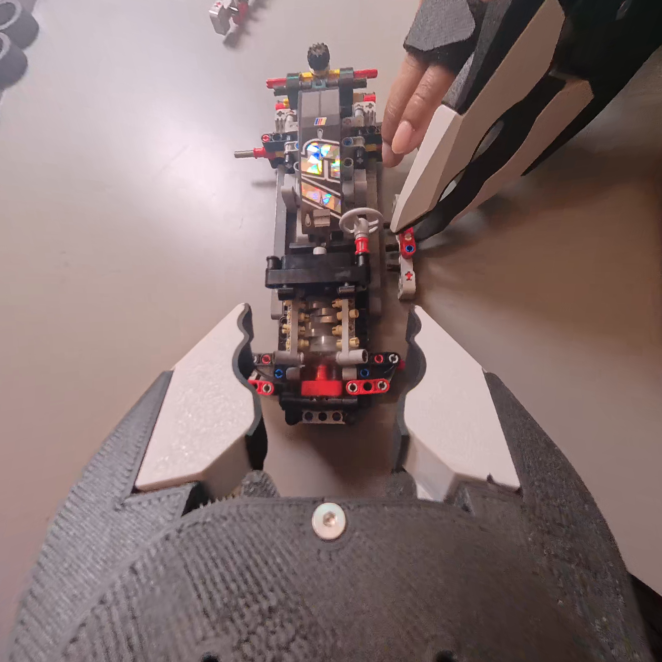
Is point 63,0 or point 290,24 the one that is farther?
point 63,0

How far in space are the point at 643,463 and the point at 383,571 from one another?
20.4 cm

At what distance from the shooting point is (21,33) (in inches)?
10.50

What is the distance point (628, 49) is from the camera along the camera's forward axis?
12.0 centimetres

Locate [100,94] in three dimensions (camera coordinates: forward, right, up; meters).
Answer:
(0.251, -0.208, 0.213)

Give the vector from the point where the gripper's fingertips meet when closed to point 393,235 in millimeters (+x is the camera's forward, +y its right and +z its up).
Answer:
(44, 44, 53)

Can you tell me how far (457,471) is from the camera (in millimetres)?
62

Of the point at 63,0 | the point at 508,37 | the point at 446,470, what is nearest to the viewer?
the point at 446,470

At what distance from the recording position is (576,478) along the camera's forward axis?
6.1 centimetres

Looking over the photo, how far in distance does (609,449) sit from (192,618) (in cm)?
21.6

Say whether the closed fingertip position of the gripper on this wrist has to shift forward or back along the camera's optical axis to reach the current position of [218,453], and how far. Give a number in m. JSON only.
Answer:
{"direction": "back", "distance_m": 0.088}

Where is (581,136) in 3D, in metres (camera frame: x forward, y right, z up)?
(0.201, 0.181, 0.140)

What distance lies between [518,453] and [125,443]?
9.4 cm

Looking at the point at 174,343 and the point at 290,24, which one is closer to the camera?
the point at 174,343

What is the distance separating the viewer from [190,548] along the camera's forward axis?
0.153 feet

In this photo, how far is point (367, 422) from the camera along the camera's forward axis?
0.174m

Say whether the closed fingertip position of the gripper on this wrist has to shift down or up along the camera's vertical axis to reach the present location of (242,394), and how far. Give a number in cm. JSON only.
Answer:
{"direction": "down", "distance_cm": 3.3}

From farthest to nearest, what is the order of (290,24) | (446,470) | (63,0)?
(63,0)
(290,24)
(446,470)

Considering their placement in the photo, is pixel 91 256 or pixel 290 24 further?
pixel 290 24

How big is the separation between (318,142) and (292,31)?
190 mm

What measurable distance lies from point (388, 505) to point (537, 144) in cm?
18.7

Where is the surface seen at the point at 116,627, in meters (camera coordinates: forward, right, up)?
(0.039, -0.030, -0.041)

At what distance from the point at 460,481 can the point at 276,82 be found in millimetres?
228

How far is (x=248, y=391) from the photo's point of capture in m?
0.082

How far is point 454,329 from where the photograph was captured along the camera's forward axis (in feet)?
0.594

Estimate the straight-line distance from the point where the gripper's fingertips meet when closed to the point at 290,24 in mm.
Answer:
280

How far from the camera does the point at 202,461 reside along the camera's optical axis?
6.4 centimetres
